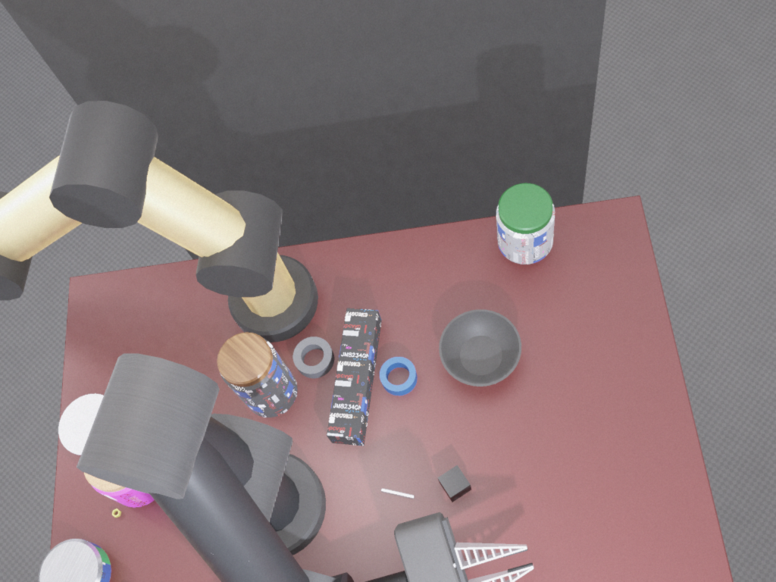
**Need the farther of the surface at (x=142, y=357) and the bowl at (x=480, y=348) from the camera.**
bowl at (x=480, y=348)

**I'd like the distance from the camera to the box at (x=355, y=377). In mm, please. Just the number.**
1187

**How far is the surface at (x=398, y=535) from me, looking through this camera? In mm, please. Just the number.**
1024

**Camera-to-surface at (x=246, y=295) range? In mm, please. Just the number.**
1144

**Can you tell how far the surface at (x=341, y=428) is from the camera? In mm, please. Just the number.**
1161

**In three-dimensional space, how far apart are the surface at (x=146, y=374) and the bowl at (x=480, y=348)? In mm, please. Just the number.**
524

